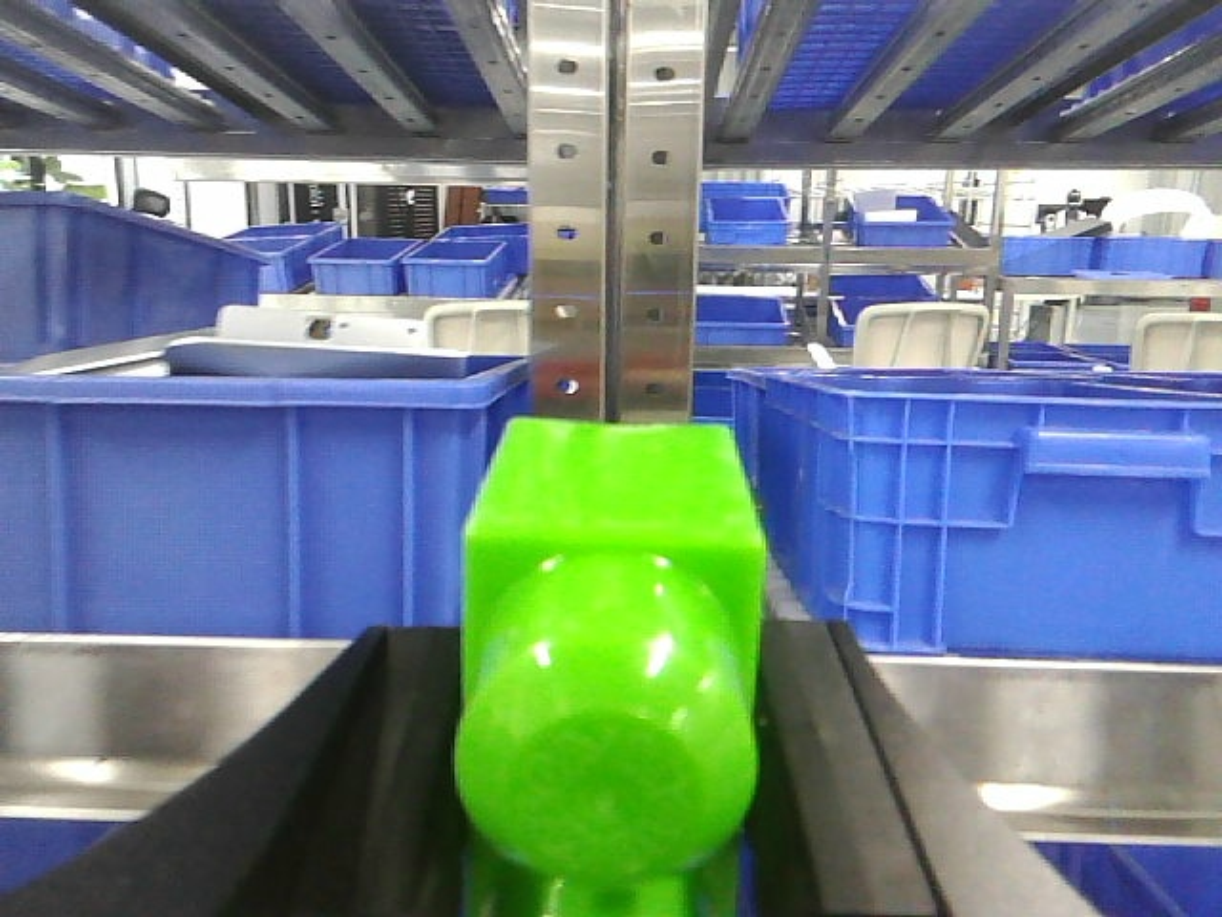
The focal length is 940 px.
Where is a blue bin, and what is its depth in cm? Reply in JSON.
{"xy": [251, 497], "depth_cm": 52.5}
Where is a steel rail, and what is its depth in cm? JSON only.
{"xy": [193, 726], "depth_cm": 50.2}
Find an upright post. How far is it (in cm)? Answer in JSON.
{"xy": [615, 213], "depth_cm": 60.6}
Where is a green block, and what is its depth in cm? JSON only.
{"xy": [611, 535], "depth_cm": 9.1}
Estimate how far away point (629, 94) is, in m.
0.59
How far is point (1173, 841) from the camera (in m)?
0.48
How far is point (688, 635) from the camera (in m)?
0.09
